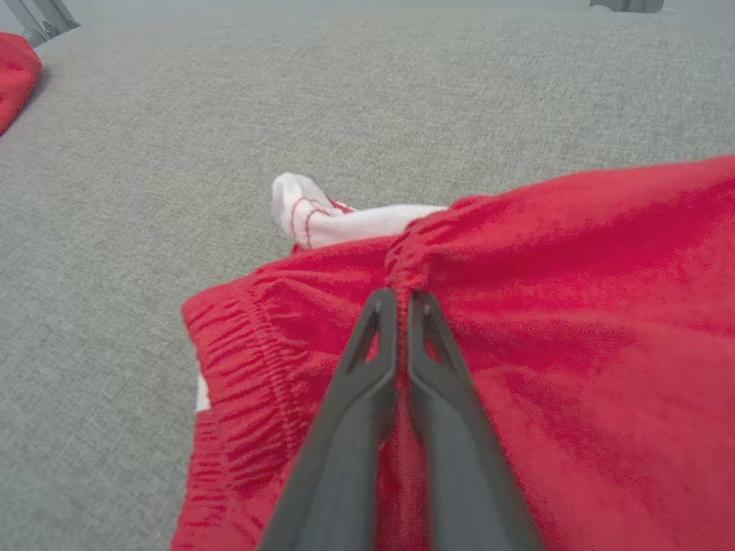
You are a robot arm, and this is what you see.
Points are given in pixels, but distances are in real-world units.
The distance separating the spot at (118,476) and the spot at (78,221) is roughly 13.0 centimeters.
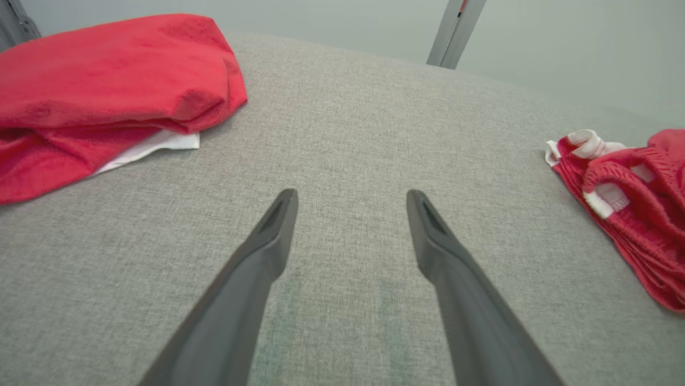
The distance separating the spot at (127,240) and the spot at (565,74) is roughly 88.1 centimeters.
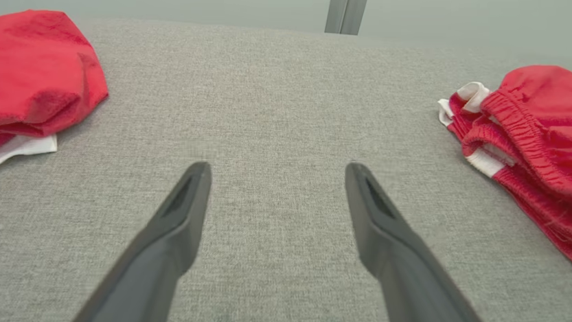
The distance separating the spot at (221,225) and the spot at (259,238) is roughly 2.2 centimeters.
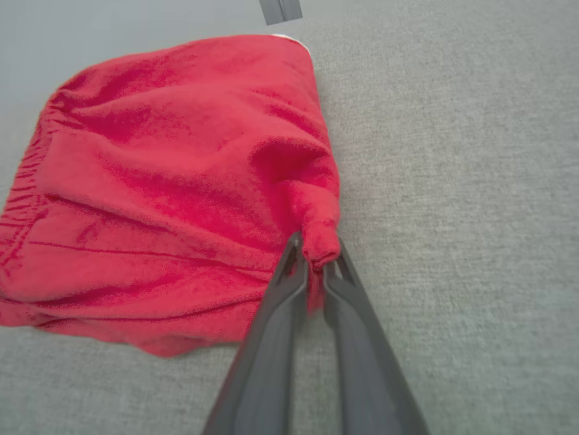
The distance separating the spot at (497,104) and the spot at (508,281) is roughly 9.6 centimeters.
